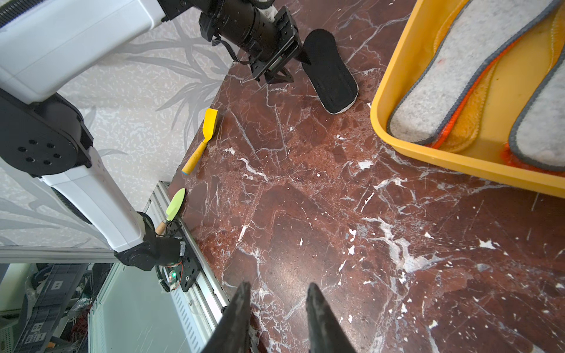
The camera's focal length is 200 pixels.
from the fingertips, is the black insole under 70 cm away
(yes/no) Yes
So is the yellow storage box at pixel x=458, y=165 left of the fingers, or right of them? right
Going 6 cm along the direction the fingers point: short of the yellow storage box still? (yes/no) Yes
